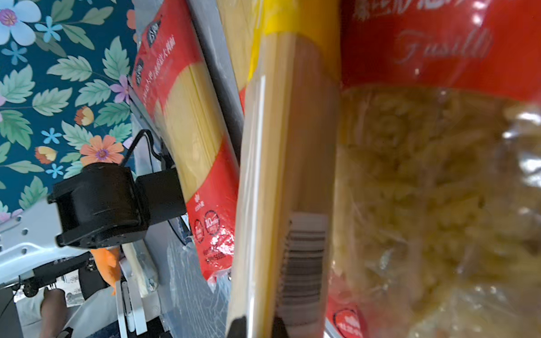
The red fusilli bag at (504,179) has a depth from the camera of 8.1 centimetres.
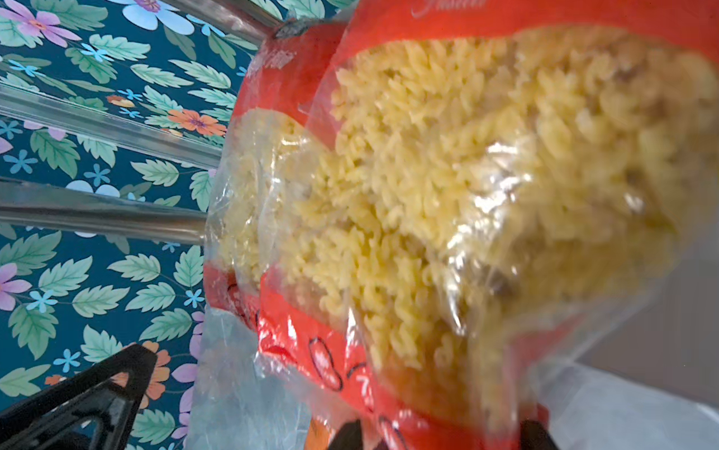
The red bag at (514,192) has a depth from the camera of 8.9 centimetres.
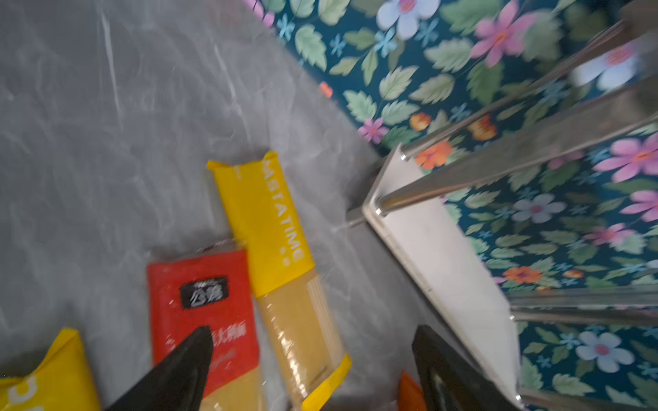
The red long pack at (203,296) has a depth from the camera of 20.6 centimetres.
